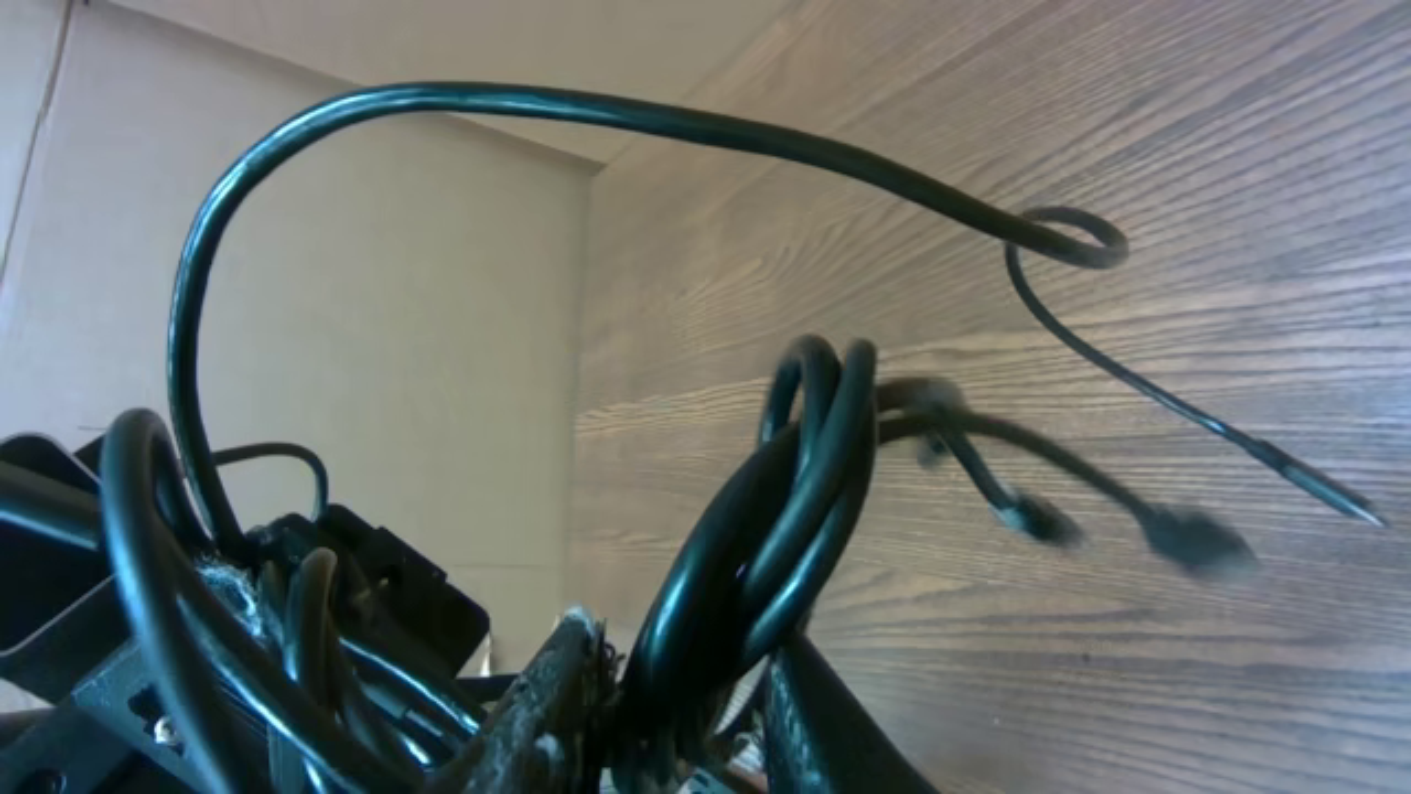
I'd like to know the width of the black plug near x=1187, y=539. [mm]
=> Close to 29mm.
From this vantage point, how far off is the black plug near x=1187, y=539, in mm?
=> The black plug near x=1187, y=539 sits about 358mm away.
